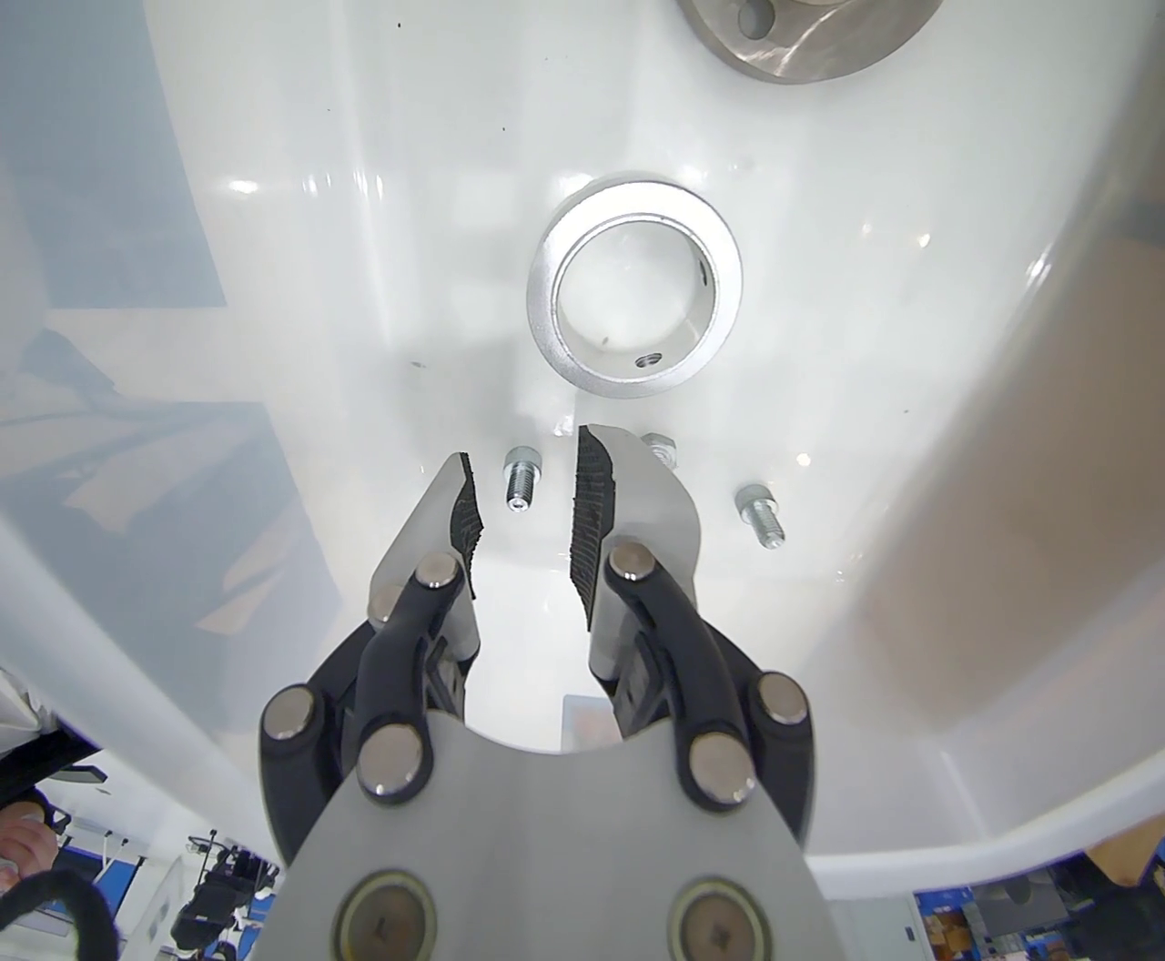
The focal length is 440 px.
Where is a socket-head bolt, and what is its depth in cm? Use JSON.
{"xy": [517, 478], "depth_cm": 14.2}
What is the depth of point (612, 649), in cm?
8.7
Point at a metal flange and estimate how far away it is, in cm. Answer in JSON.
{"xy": [801, 35], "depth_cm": 7.3}
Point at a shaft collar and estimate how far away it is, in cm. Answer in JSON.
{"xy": [633, 286], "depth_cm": 11.2}
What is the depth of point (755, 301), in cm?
11.2
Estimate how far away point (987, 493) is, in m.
0.12
